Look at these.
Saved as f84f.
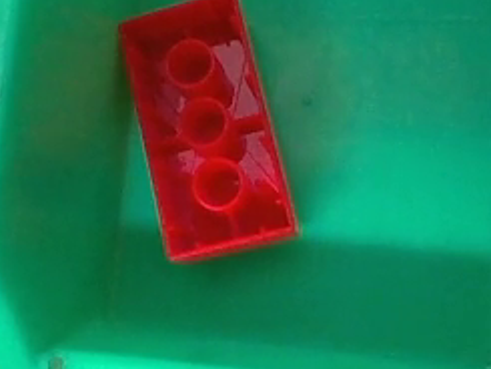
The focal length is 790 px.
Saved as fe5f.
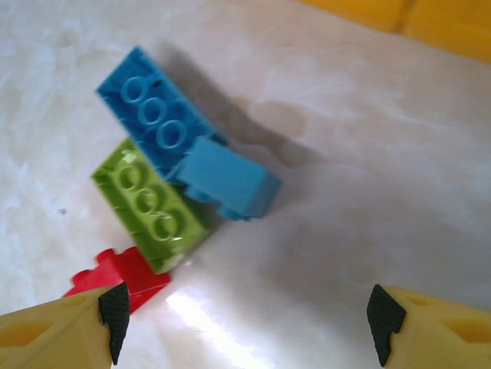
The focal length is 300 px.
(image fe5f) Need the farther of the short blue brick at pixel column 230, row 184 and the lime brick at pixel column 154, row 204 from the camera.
the lime brick
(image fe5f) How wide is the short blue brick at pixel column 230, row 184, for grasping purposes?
approx. 20 millimetres
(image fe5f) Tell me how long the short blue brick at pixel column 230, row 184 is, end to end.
approx. 43 millimetres
